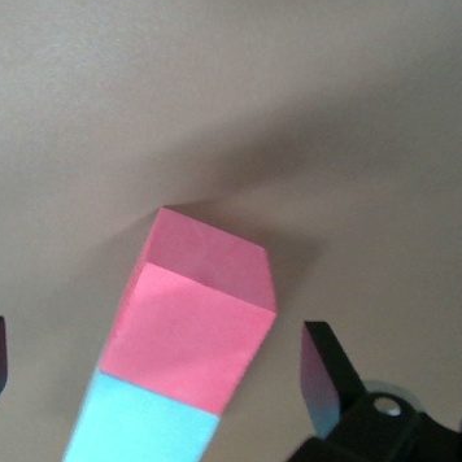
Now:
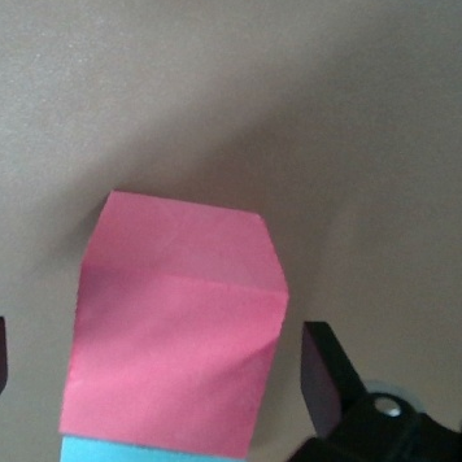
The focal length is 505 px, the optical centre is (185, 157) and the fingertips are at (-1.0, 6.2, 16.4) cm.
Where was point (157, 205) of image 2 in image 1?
[193, 226]
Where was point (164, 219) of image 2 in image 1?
[197, 239]
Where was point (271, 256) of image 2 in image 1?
[268, 282]
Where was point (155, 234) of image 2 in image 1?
[190, 249]
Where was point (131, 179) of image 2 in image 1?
[178, 196]
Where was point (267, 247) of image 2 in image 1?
[266, 275]
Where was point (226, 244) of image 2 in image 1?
[238, 267]
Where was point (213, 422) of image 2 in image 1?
[203, 387]
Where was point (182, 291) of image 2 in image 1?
[205, 296]
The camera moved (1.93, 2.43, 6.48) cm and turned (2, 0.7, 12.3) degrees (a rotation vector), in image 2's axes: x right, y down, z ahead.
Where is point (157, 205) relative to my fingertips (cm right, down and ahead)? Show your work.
Same point in image 1: (193, 226)
Lens distortion: small
Corrected for the turn = (193, 226) rotated by (-2, -0.7, -12.3) degrees = (203, 241)
Parallax in x = 203 - 157 = 46 px
Pixels from centre = 203 - 185 = 18 px
Depth = (focal length * move right - pixels from centre * move ahead) / parallax = (505 * 1.93 - 18 * 6.48) / 46 = (974.65 - 116.64) / 46 = 858.01 / 46 = 18.7 cm
Right of the camera = (x - centre x) * depth / focal length = (157 - 185) * 18.7 / 505 = -1.0 cm
Down from the camera = (y - centre y) * depth / focal length = (205 - 157) * 18.7 / 505 = 1.8 cm
Offset = (right, down, depth) - fingertips = (-1.0, 1.8, 18.7) - (-1.0, 6.2, 16.4) = (0.0, -4.4, 2.3) cm
Would closing now pinch that exact spot? no
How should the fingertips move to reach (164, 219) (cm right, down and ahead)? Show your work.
Same point in image 1: (197, 239)
Lens distortion: small
Corrected for the turn = (197, 239) rotated by (-2, -0.7, -12.3) degrees = (210, 253)
Parallax in x = 210 - 164 = 46 px
Pixels from centre = 210 - 185 = 25 px
Depth = (focal length * move right - pixels from centre * move ahead) / parallax = (505 * 1.93 - 25 * 6.48) / 46 = (974.65 - 162) / 46 = 812.65 / 46 = 17.7 cm
Right of the camera = (x - centre x) * depth / focal length = (164 - 185) * 17.7 / 505 = -0.7 cm
Down from the camera = (y - centre y) * depth / focal length = (219 - 157) * 17.7 / 505 = 2.2 cm
Offset = (right, down, depth) - fingertips = (-0.7, 2.2, 17.7) - (-1.0, 6.2, 16.4) = (0.3, -4.0, 1.3) cm
Would closing now pinch that exact spot? no
